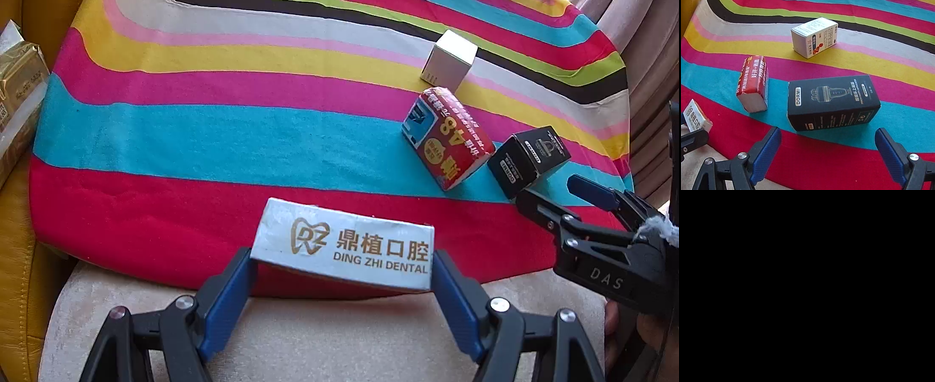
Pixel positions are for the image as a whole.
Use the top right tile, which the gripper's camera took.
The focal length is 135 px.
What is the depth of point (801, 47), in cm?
19.4
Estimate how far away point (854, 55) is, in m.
0.214
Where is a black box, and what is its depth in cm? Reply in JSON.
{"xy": [832, 103], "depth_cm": 11.3}
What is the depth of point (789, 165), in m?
0.115
